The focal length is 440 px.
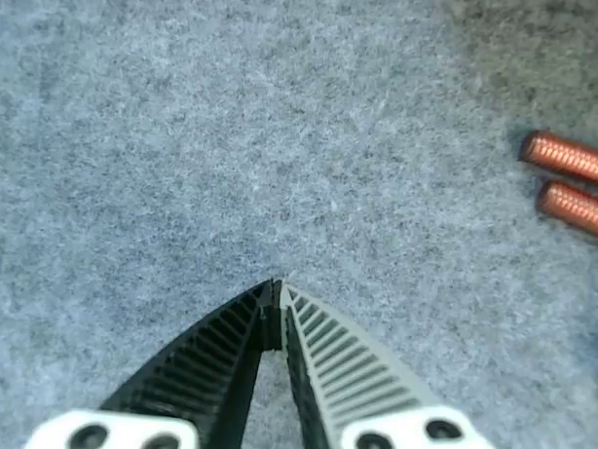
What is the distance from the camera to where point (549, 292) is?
127 mm

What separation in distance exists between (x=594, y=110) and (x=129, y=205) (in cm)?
13.7

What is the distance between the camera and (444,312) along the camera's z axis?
0.128 meters

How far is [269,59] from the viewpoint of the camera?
0.128 metres

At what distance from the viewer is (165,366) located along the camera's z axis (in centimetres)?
9.0

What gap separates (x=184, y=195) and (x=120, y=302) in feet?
0.123

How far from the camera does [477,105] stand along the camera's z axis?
126 millimetres

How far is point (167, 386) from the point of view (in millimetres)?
85

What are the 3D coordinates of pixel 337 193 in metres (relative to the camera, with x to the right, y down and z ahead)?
(0.011, -0.009, 0.128)

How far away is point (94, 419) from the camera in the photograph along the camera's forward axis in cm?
7.3

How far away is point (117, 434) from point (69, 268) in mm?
77

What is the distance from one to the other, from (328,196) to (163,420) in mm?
75

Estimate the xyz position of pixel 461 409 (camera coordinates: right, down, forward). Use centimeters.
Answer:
(4.7, 5.4, 12.8)

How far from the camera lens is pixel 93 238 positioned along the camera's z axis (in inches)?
5.18

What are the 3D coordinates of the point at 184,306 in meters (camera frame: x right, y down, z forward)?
(-0.034, 0.024, 0.131)

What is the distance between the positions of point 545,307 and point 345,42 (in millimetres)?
95

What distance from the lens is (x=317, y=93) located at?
12.8cm
